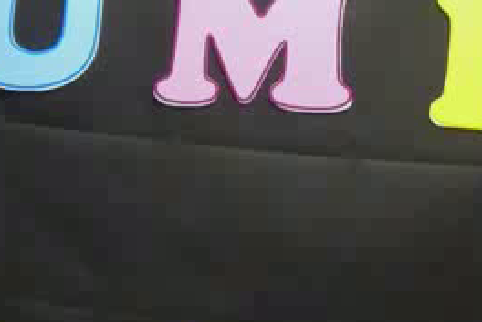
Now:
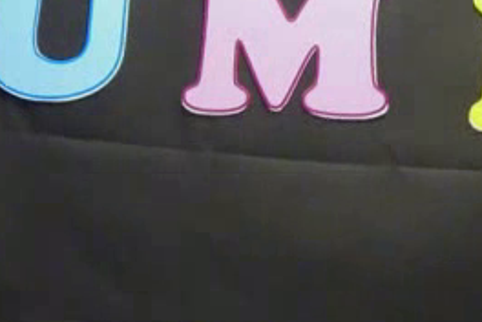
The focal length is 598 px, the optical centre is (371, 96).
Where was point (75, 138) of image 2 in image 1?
[50, 126]
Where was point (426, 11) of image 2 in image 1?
[391, 10]
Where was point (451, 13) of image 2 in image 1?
[416, 12]
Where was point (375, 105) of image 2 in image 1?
[339, 99]
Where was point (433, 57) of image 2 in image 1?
[397, 54]
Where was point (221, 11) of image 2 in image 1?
[193, 6]
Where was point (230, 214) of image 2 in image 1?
[198, 203]
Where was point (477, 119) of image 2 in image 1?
[437, 115]
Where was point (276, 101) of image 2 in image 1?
[244, 94]
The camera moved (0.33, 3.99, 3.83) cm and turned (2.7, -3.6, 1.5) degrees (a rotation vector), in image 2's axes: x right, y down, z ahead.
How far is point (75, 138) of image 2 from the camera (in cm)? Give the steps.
Same point in image 1: (50, 126)
Lens distortion: too large to triangulate
Depth ~ 89.9 cm
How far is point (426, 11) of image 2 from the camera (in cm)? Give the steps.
Same point in image 1: (391, 10)
Lens distortion: too large to triangulate
Depth ~ 101.5 cm
